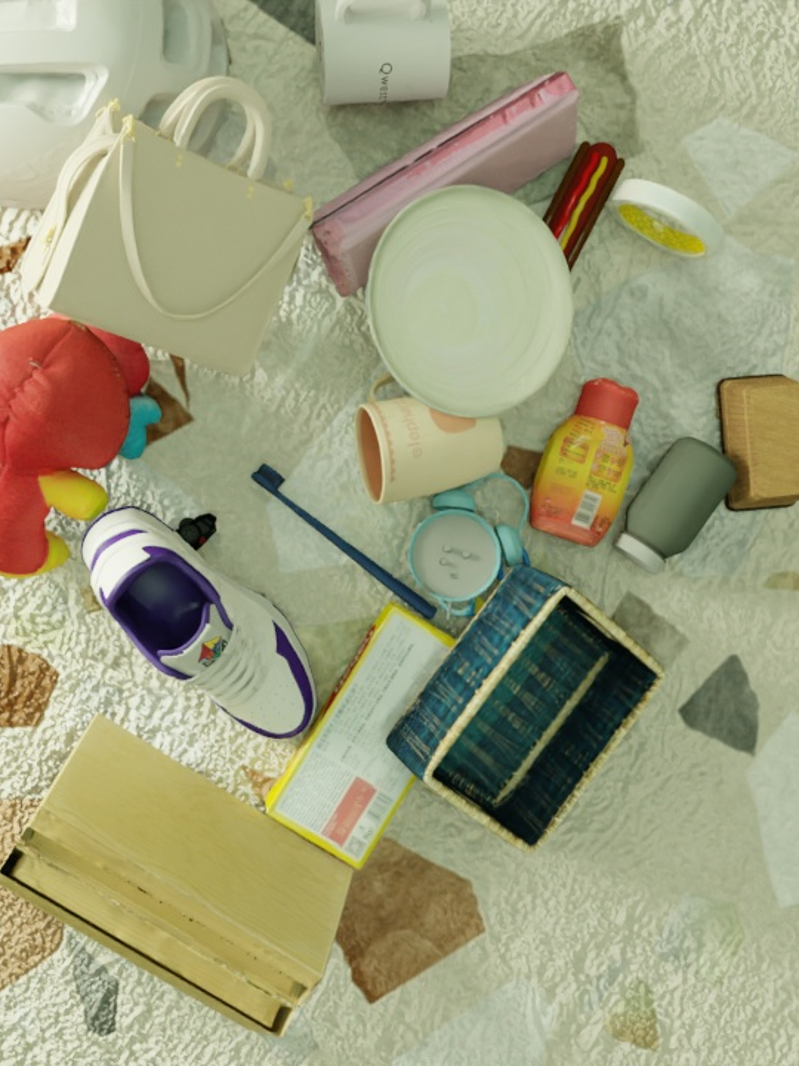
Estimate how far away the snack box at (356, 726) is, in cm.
110.9
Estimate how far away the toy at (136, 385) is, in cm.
107.6
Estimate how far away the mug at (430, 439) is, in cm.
109.0
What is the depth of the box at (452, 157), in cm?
107.6
